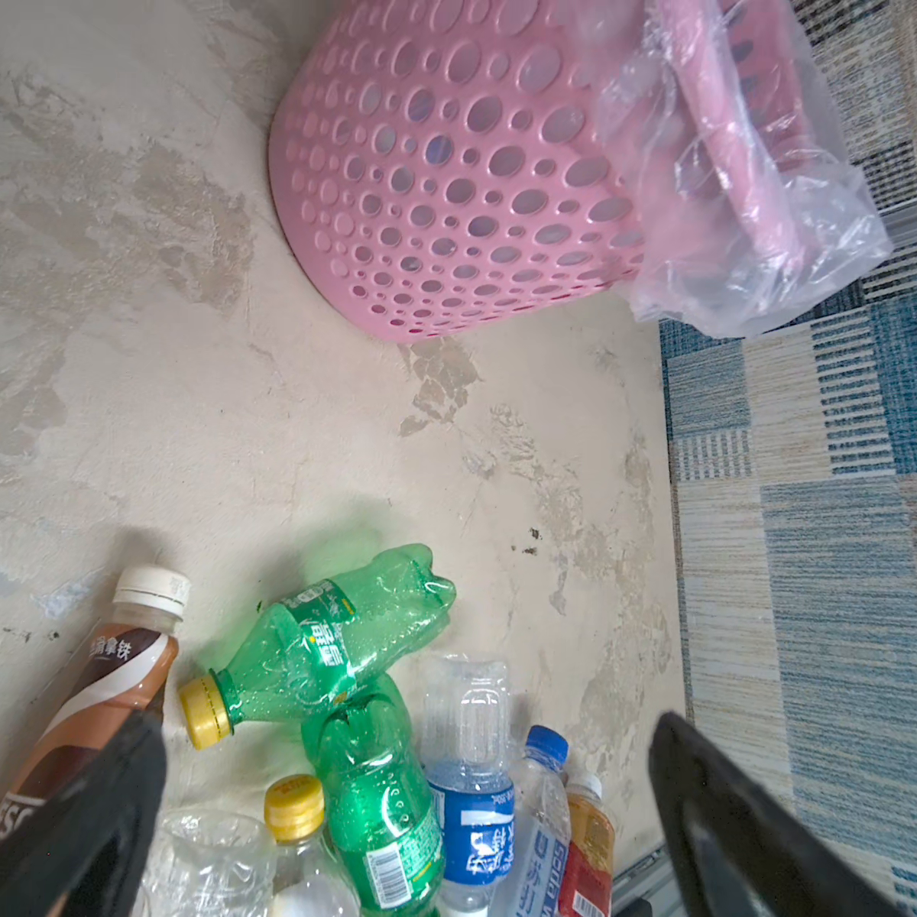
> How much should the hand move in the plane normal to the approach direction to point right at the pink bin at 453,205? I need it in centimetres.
right 2.7, then up 7.3
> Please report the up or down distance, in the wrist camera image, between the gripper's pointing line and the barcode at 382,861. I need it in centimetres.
down 22.1
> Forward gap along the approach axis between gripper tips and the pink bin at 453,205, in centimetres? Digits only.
21.9
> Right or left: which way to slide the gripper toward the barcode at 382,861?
left
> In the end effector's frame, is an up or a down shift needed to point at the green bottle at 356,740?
down
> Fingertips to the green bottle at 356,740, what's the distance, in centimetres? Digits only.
20.8
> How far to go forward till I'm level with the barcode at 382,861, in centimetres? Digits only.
9.0
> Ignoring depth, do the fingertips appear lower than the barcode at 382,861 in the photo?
no
